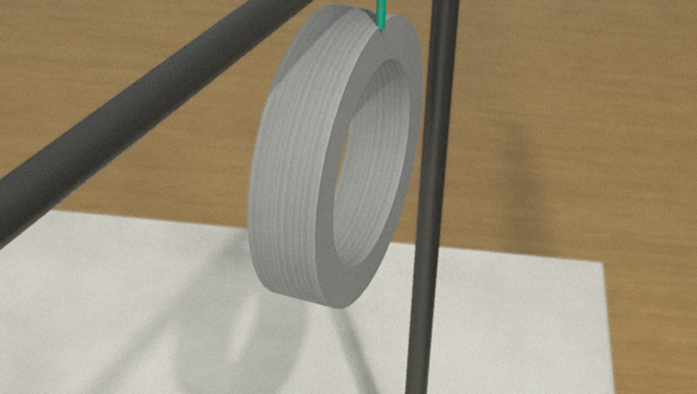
How far from the camera would you say the point at (426,351) is? Round it. roughly 0.55 m
If I'm looking through this camera, how far away is the point at (535,276)? Round it. roughly 0.78 m
The point at (440,303) — depth? Round it. roughly 0.75 m
Distance between the point at (573,59) and the point at (535,276) please
Round it. roughly 2.48 m
what is distance of the point at (244,157) to the camera
Round it. roughly 2.67 m
Compute the depth of the point at (493,268) in camera coordinates. Round it. roughly 0.78 m
Estimate how far from the lens the point at (425,328) is. Round it. roughly 0.54 m
